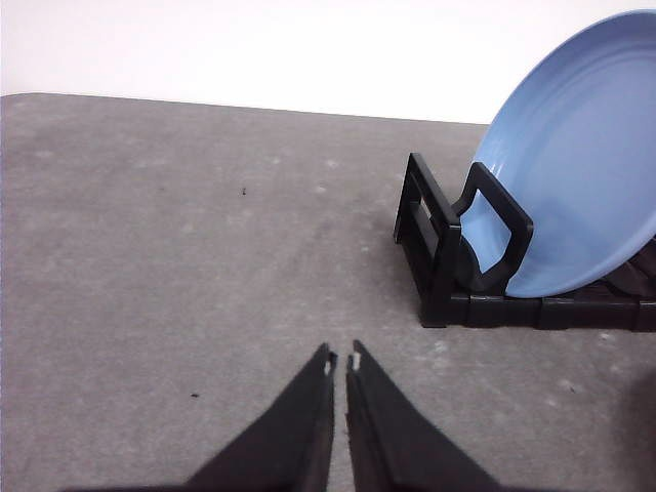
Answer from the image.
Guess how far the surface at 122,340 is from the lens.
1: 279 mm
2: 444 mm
1
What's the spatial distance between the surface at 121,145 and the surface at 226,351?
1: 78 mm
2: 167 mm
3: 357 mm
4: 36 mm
3
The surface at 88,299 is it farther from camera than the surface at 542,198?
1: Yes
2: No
2
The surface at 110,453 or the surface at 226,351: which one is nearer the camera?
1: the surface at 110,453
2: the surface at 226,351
1
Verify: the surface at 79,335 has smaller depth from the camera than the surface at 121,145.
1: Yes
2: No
1
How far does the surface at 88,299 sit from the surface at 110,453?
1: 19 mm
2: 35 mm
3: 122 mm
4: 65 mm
3
